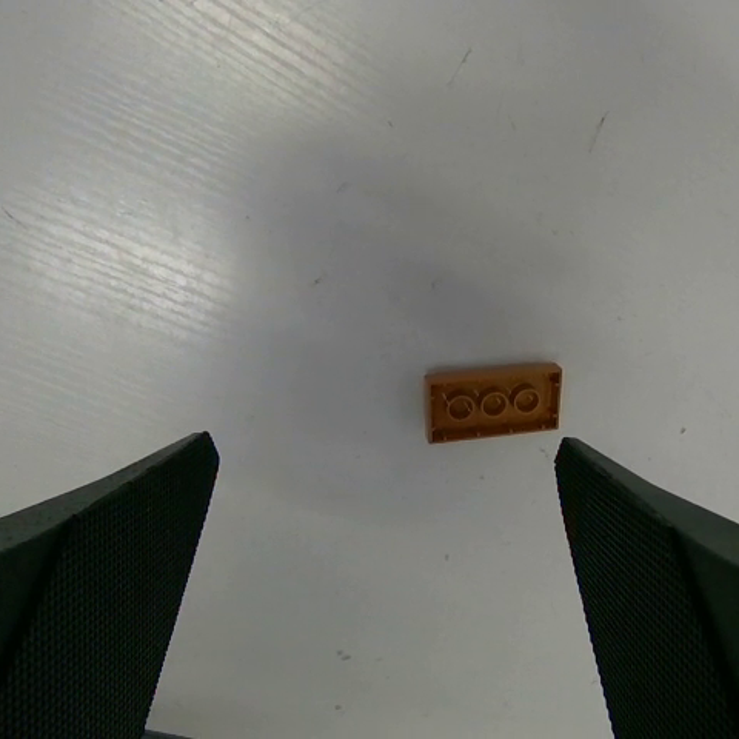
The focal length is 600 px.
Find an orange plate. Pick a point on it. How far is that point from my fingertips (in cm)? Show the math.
Where the fingertips would meet: pixel (383, 445), depth ≈ 14.9 cm
Orange plate: pixel (493, 401), depth ≈ 28.3 cm
Forward = object depth - fingertip depth = 28.3 - 14.9 = 13.4 cm
Right of the fingertips ≈ 4.6 cm
Down from the fingertips ≈ -0.5 cm
Straight-line distance = √(forward² + right² + down²) = √(13.4² + 4.6² + (-0.5)²) = 14.2 cm
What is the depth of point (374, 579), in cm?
32.0
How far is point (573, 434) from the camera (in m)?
0.306
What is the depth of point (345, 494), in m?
0.297
